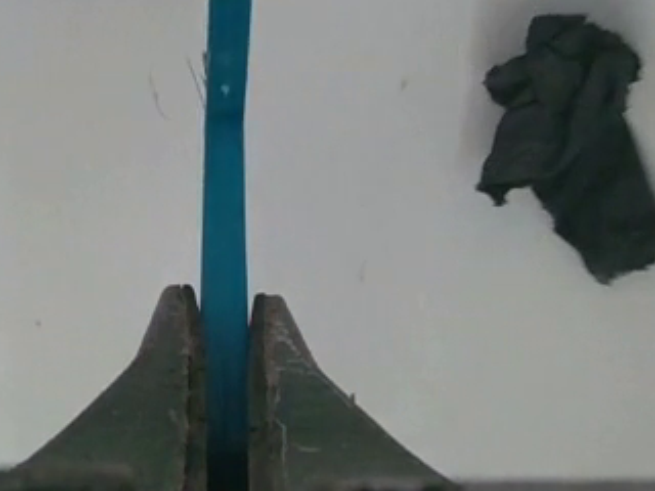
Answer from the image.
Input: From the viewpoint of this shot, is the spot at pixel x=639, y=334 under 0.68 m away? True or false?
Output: true
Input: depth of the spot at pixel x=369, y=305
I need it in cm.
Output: 31.3 cm from the camera.
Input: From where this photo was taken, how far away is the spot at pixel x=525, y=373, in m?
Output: The depth is 0.293 m.
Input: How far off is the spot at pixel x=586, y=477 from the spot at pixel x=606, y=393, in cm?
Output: They're about 2.9 cm apart.
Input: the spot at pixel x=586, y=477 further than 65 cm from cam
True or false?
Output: false
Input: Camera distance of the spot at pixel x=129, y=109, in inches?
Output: Around 13.6 in.
